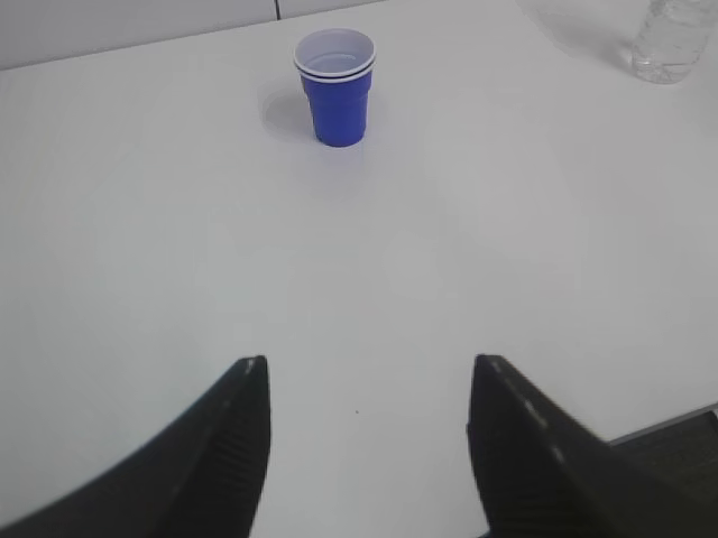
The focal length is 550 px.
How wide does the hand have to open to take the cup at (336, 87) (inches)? 2.3 in.
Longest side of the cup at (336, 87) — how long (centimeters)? 10.6 cm.
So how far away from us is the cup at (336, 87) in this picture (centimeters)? 46.9 cm.
